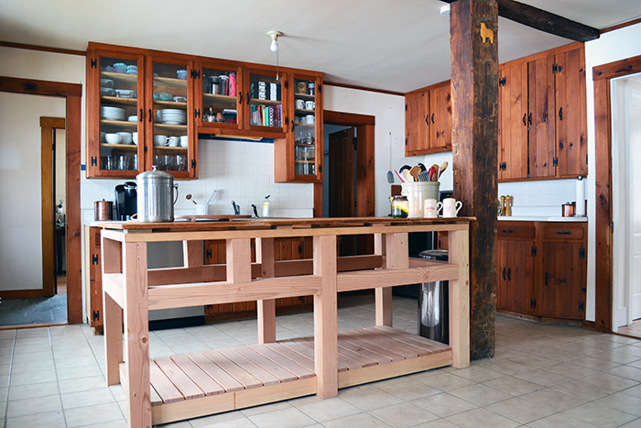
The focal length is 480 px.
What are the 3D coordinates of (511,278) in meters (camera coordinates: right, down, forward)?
(1.78, 0.60, 4.48)

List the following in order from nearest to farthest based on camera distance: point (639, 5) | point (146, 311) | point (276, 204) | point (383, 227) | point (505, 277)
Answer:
point (146, 311) < point (383, 227) < point (639, 5) < point (505, 277) < point (276, 204)

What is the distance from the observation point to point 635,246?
166 inches

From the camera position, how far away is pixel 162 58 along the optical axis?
4.56m

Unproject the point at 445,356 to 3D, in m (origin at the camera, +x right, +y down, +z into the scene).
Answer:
(0.76, 0.87, 2.94)

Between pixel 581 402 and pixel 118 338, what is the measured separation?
2.44 metres

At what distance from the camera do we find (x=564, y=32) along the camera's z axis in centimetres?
393

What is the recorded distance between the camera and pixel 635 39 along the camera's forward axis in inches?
151

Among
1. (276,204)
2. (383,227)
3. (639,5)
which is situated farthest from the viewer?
(276,204)

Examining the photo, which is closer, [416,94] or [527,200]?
[527,200]

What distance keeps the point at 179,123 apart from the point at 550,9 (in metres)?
3.35

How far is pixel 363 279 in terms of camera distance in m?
2.58

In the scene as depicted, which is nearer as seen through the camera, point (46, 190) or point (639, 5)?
point (639, 5)

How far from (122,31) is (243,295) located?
293cm

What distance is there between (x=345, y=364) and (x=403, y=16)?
2.72 metres

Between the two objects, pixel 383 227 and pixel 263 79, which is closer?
pixel 383 227

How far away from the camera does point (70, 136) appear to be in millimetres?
4387

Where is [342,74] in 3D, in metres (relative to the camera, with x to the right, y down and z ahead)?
(0.25, -1.57, 5.43)

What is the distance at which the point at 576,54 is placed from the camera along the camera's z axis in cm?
427

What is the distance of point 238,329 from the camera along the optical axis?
4133 mm

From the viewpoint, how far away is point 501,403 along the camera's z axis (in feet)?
7.86

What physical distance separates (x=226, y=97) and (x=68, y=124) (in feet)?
4.83

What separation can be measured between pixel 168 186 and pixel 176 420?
3.45 ft
